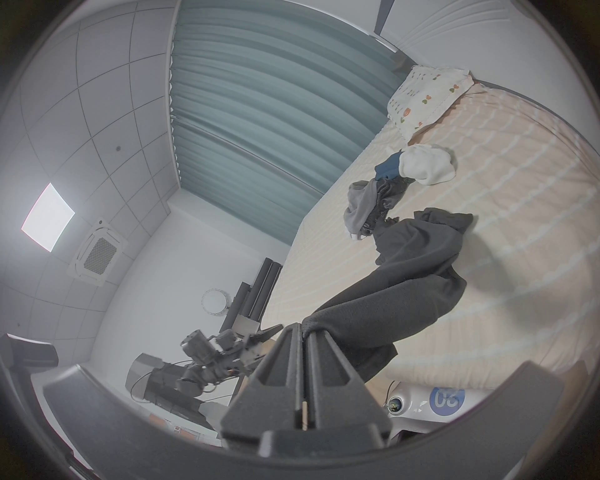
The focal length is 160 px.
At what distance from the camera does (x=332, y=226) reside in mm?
1050

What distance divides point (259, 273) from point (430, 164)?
3049mm

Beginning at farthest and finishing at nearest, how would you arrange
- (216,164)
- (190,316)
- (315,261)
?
(190,316), (216,164), (315,261)

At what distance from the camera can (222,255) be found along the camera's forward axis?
3181mm

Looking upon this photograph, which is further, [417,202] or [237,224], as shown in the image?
[237,224]

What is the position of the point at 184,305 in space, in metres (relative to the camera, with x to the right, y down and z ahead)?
(-2.177, 1.239, 2.549)

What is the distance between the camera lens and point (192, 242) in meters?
3.02

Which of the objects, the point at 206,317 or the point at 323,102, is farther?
the point at 206,317

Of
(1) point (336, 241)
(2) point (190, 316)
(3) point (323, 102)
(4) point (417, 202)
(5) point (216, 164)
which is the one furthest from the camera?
(2) point (190, 316)

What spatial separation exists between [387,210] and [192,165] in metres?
3.05

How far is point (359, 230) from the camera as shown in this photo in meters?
0.62

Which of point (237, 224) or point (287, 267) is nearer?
point (287, 267)

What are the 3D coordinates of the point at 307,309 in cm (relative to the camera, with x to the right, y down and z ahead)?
(4.2, 35.0, 78.0)

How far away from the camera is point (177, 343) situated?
222.0cm

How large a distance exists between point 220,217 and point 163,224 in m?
1.37

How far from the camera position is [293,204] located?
2.48 meters

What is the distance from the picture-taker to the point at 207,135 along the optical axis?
1.80 m

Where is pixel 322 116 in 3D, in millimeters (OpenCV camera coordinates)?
(230, -1205, 1339)

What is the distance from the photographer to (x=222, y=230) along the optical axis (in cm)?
300.4

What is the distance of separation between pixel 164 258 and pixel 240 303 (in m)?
1.82

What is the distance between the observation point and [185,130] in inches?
70.11

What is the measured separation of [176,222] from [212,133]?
7.290 ft

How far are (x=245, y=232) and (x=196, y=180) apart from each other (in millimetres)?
1412
